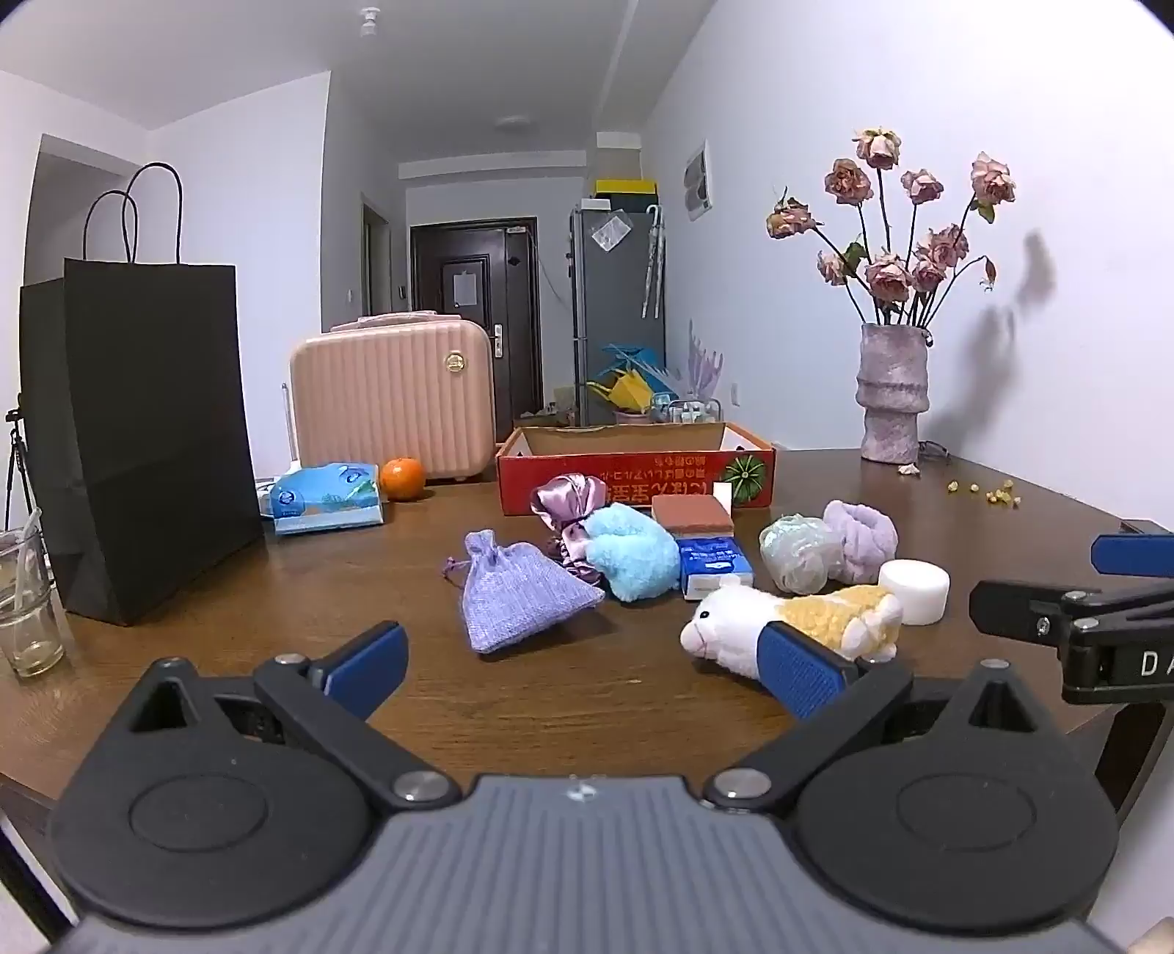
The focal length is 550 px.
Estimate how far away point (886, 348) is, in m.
0.79
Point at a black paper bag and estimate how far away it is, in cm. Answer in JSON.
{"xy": [132, 402], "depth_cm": 36.4}
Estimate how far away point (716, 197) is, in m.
2.13
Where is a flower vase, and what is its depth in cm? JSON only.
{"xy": [894, 376], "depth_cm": 79.2}
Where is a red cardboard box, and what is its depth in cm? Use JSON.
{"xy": [642, 461], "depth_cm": 61.8}
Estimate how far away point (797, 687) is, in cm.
11.7
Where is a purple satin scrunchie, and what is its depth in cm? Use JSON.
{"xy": [564, 501], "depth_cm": 46.4}
